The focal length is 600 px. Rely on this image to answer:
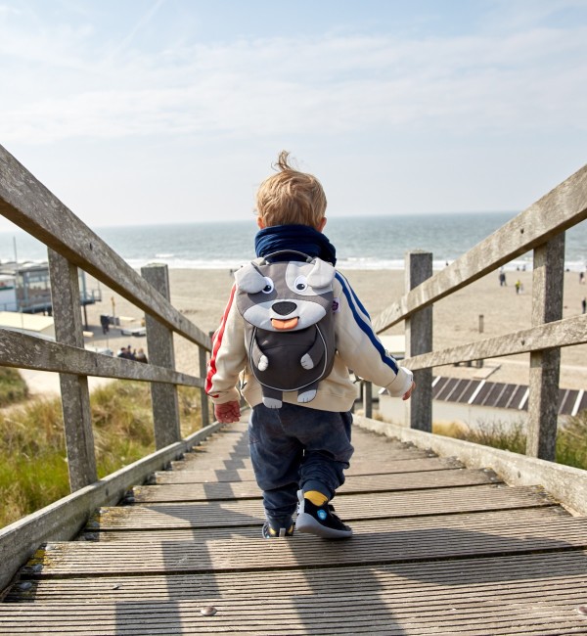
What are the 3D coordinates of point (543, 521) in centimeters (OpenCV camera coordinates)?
(84, 68, 200)

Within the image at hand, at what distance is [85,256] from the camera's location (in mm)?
2160

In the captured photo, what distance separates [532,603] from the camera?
146 centimetres

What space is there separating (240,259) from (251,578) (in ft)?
243

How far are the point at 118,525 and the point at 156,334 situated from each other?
1.79 meters

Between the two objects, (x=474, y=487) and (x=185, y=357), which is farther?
(x=185, y=357)

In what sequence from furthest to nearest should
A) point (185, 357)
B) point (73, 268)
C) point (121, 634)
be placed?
point (185, 357)
point (73, 268)
point (121, 634)

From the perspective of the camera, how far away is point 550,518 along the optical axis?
2018 mm

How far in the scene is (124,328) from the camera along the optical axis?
26.6 m

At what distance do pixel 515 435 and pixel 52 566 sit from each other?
4281mm

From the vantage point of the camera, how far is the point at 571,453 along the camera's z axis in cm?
424

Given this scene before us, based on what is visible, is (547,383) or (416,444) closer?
(547,383)

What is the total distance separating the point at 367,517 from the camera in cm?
220

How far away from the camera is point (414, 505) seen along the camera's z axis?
90.9 inches

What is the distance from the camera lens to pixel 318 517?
6.07 ft

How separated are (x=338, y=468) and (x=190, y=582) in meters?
0.63

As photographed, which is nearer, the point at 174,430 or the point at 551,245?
the point at 551,245

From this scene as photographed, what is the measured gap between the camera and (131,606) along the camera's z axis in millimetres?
1496

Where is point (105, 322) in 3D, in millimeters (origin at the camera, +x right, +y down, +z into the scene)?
(-7818, 183, 24781)

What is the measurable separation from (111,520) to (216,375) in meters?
0.76

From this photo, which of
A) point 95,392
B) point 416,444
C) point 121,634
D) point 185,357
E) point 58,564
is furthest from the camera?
point 185,357

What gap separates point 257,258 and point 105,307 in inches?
1384

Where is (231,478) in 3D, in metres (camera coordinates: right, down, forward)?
(-0.32, 0.83, 3.09)
